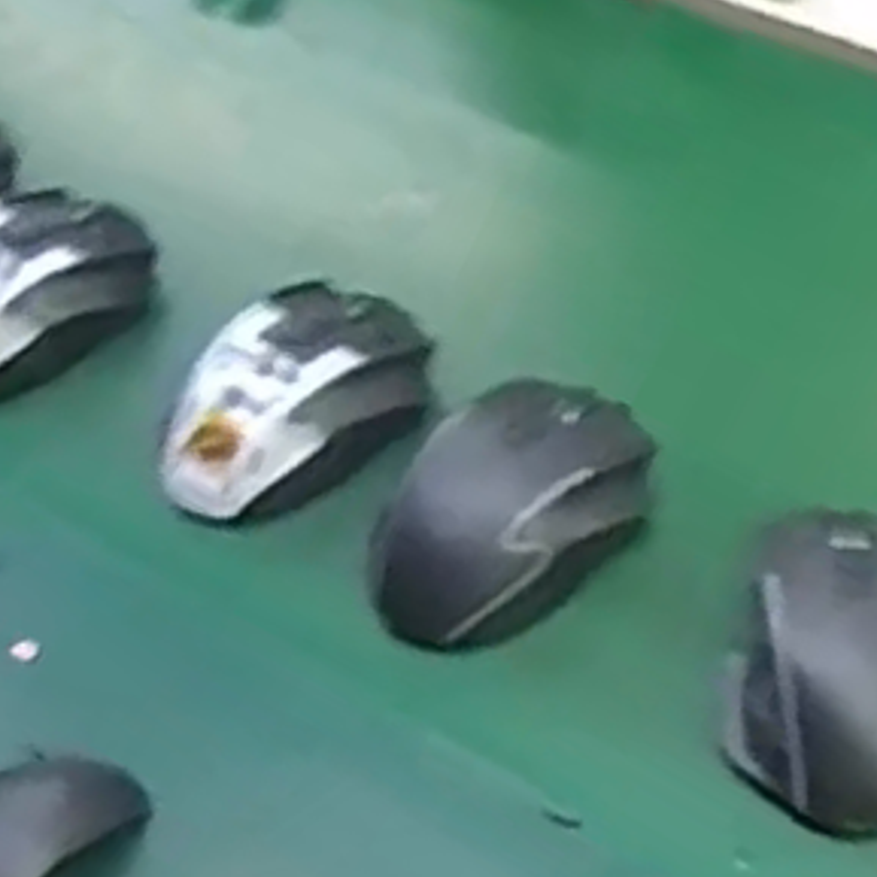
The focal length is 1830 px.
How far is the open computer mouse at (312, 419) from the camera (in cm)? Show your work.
Endpoints: (162, 491), (413, 318)
Real span: about 11.7 cm
Span in the image = sqrt((413 - 162)^2 + (491 - 318)^2) = 305 px
Depth = focal length * real span / span in the image = 1830 * 11.7 / 305 = 70.2 cm
